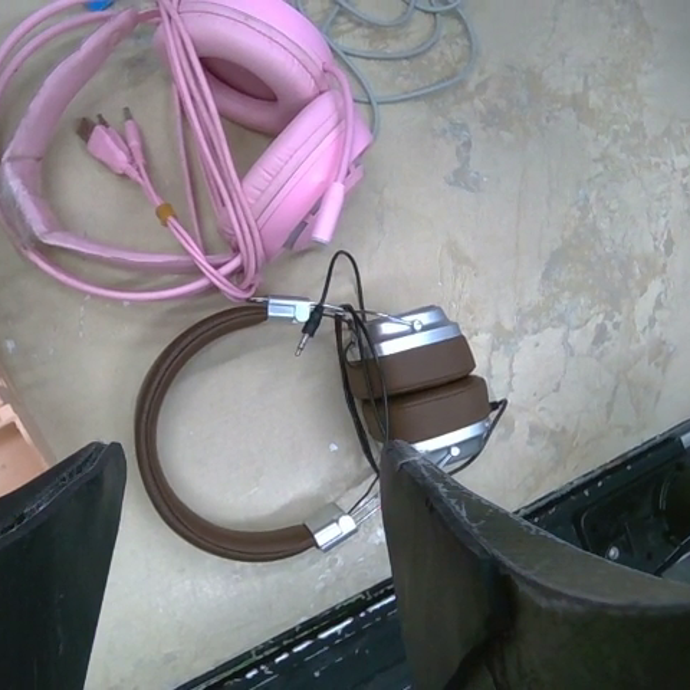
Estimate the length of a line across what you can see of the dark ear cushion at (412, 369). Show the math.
True size ≈ 7.5 cm
Edge pixels: (350, 384), (472, 355)
Apparent size = √((472 − 350)² + (384 − 355)²) = 125 px
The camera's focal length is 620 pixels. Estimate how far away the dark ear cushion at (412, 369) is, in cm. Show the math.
Depth = focal length × true size / apparent size = 620 × 7.5 / 125 = 37.2 cm
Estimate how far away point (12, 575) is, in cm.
8.7
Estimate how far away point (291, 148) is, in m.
0.319
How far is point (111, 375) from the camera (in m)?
0.375
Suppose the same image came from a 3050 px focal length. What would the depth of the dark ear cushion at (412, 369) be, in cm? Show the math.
Depth = focal length × true size / apparent size = 3050 × 7.5 / 125 = 183.0 cm
